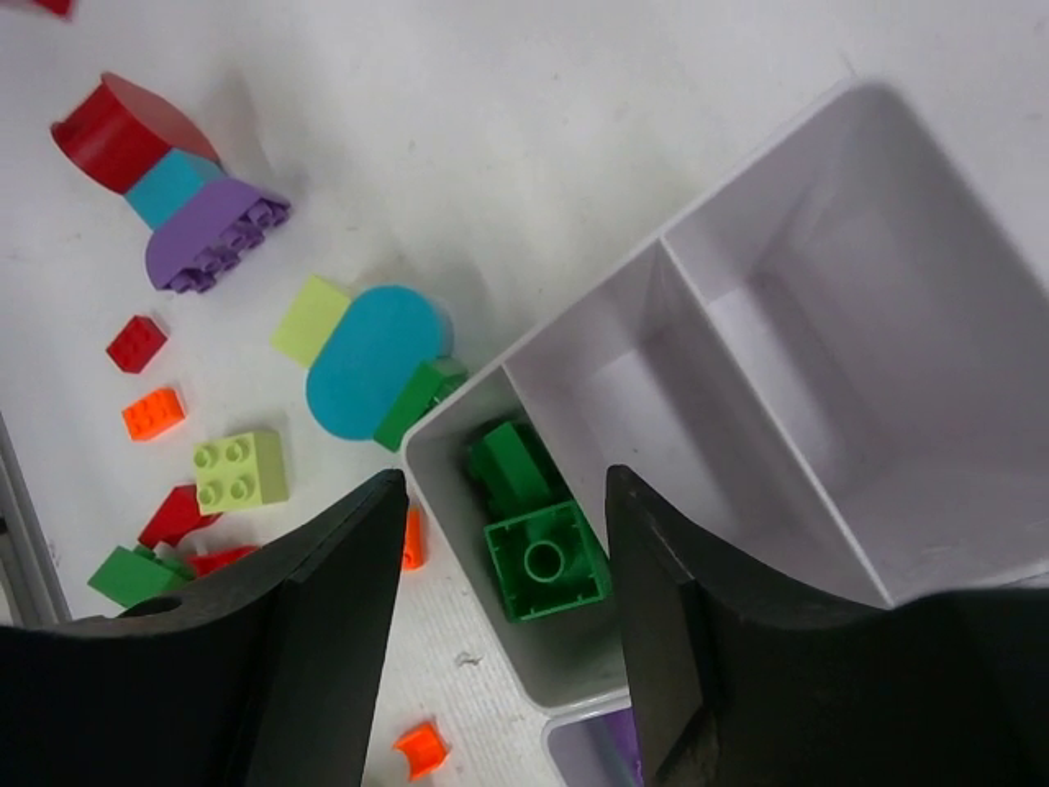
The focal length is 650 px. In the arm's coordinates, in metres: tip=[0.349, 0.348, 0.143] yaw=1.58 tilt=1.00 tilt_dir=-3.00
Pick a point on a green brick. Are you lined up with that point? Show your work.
Green brick: at (548, 556)
Where the gripper would land if it went straight down: (562, 478)
Gap right in the image: about -0.002 m
Gap up in the image: about -0.025 m
Image right, in the arm's axes = (cos(yaw), sin(yaw)) = (cos(1.58), sin(1.58)) = (-0.009, 1.000)
Image up, in the arm's axes = (-sin(yaw), cos(yaw)) = (-1.000, -0.009)
Move = gap right * image right + gap up * image up = -0.002 * (-0.009, 1.000) + (-0.025) * (-1.000, -0.009) = (0.025, -0.002) m
Goal = tip + move = (0.349, 0.348) + (0.025, -0.002) = (0.374, 0.346) m
Distance to move = sqrt(0.025^2 + (-0.002)^2) = 0.025 m
Lined up (within 0.02 m)? 0.025 >= 0.02, so no
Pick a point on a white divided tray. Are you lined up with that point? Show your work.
White divided tray: at (813, 361)
Where the gripper would land if it went straight down: (562, 478)
Gap right in the image: about 0.091 m
Gap up in the image: about 0.042 m
Image right, in the arm's axes = (cos(yaw), sin(yaw)) = (cos(1.58), sin(1.58)) = (-0.009, 1.000)
Image up, in the arm's axes = (-sin(yaw), cos(yaw)) = (-1.000, -0.009)
Move = gap right * image right + gap up * image up = 0.091 * (-0.009, 1.000) + 0.042 * (-1.000, -0.009) = (-0.043, 0.091) m
Goal = tip + move = (0.349, 0.348) + (-0.043, 0.091) = (0.306, 0.439) m
Distance to move = sqrt((-0.043)^2 + 0.091^2) = 0.101 m
Lined up (within 0.02 m)? 0.101 >= 0.02, so no
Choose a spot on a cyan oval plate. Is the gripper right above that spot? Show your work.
Cyan oval plate: at (390, 328)
Where the gripper would land if it went straight down: (562, 478)
Gap right in the image: about -0.062 m
Gap up in the image: about 0.057 m
Image right, in the arm's axes = (cos(yaw), sin(yaw)) = (cos(1.58), sin(1.58)) = (-0.009, 1.000)
Image up, in the arm's axes = (-sin(yaw), cos(yaw)) = (-1.000, -0.009)
Move = gap right * image right + gap up * image up = -0.062 * (-0.009, 1.000) + 0.057 * (-1.000, -0.009) = (-0.056, -0.063) m
Goal = tip + move = (0.349, 0.348) + (-0.056, -0.063) = (0.293, 0.285) m
Distance to move = sqrt((-0.056)^2 + (-0.063)^2) = 0.084 m
Lined up (within 0.02 m)? 0.084 >= 0.02, so no
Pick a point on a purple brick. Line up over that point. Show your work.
Purple brick: at (202, 241)
Where the gripper would land if it went straight down: (562, 478)
Gap right in the image: about -0.152 m
Gap up in the image: about 0.100 m
Image right, in the arm's axes = (cos(yaw), sin(yaw)) = (cos(1.58), sin(1.58)) = (-0.009, 1.000)
Image up, in the arm's axes = (-sin(yaw), cos(yaw)) = (-1.000, -0.009)
Move = gap right * image right + gap up * image up = -0.152 * (-0.009, 1.000) + 0.100 * (-1.000, -0.009) = (-0.099, -0.153) m
Goal = tip + move = (0.349, 0.348) + (-0.099, -0.153) = (0.250, 0.195) m
Distance to move = sqrt((-0.099)^2 + (-0.153)^2) = 0.182 m
Lined up before the move (within 0.02 m)? 0.182 >= 0.02, so no
